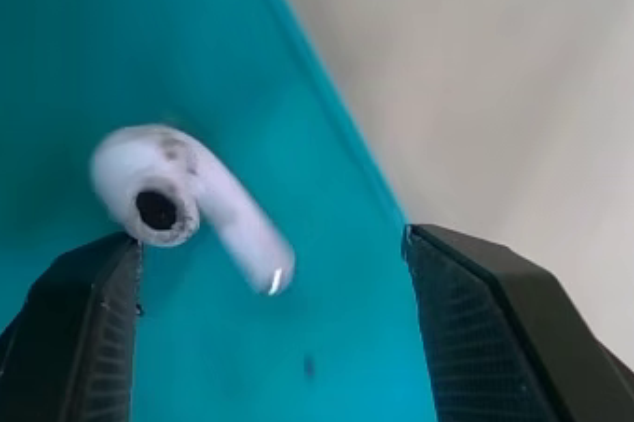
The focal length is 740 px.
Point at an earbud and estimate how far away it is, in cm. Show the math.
Location: (187, 204)
Opposite edges: (91, 158), (282, 237)
Span in pixels = √((282 - 91)² + (237 - 158)²) = 207 px
Actual span ≈ 3.1 cm
Distance from the camera = focal length · actual span / span in pixels = 740 · 3.1 / 207 = 11.1 cm
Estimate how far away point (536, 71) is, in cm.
13.7
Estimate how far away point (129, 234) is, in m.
0.106
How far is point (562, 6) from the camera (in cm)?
13.8
